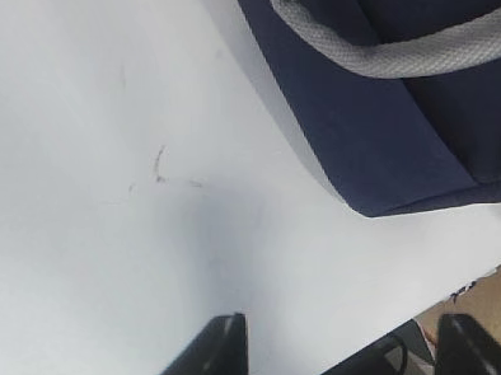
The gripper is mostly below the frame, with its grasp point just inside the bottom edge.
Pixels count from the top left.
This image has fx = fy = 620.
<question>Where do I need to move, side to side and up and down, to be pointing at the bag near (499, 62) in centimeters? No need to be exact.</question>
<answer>6 cm right; 3 cm up</answer>
